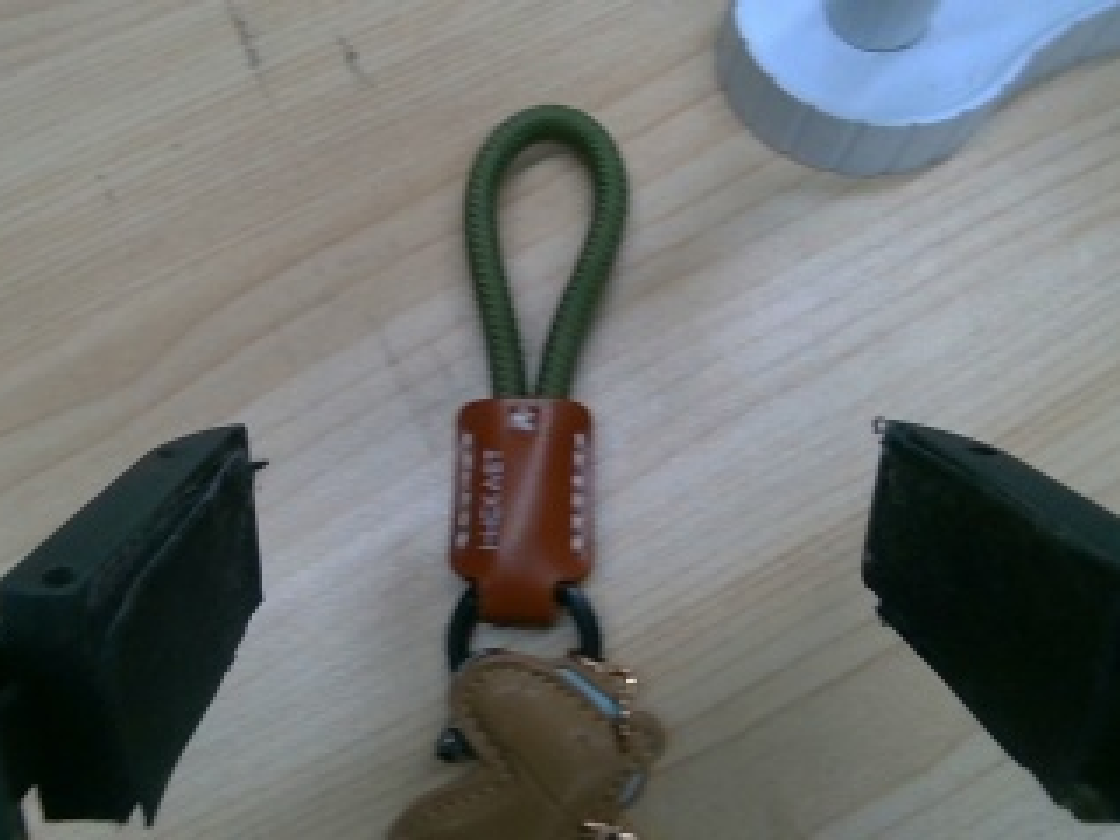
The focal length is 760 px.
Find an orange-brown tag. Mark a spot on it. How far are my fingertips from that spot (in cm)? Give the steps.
Where the fingertips would meet: pixel (544, 470), depth ~ 11.4 cm
Orange-brown tag: pixel (523, 488), depth ~ 13.7 cm
Forward = object depth - fingertip depth = 13.7 - 11.4 = 2.3 cm
Right of the fingertips ~ -0.2 cm
Down from the fingertips ~ 0.5 cm
Straight-line distance = sqrt(forward**2 + right**2 + down**2) = sqrt(2.3**2 + (-0.2)**2 + 0.5**2) = 2.4 cm
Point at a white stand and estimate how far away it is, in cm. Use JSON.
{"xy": [862, 78], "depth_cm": 14.8}
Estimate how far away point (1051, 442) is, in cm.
14.0
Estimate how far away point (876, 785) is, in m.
0.127
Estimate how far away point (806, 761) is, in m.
0.129
